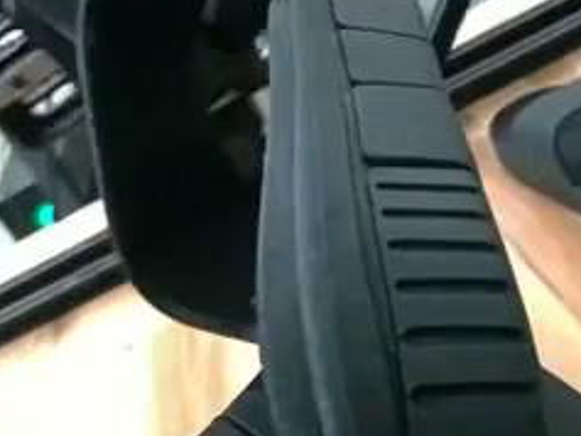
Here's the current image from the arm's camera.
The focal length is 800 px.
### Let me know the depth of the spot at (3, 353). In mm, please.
673 mm

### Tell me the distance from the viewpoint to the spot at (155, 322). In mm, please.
603 mm

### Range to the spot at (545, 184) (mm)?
485 mm

